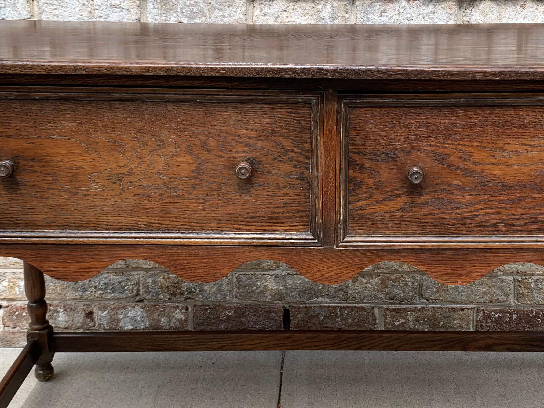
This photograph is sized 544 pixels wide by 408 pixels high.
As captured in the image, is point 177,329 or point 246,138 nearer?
point 246,138

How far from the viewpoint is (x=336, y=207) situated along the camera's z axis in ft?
5.73

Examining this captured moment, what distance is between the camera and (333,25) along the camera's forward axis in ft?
7.83

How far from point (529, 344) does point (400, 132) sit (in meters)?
1.11

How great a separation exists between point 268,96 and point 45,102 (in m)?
0.47

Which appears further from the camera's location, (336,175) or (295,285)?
(295,285)

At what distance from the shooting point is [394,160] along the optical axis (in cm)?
172

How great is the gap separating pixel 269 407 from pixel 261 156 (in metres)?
0.98

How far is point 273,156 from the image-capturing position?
174 cm

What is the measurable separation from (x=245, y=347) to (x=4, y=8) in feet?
4.12

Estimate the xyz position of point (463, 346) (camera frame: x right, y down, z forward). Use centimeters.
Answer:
(59, 44, 248)

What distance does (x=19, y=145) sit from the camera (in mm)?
1763

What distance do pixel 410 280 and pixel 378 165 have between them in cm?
105

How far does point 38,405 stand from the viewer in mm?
2466

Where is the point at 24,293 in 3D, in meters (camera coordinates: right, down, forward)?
(-0.82, 0.30, 2.75)

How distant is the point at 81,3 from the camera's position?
247 centimetres

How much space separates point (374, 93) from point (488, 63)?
24 cm

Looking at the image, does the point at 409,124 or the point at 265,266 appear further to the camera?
the point at 265,266

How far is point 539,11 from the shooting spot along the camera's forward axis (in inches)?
96.0

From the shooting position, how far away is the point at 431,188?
5.69ft

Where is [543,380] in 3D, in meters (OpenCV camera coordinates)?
(0.86, 0.56, 2.52)
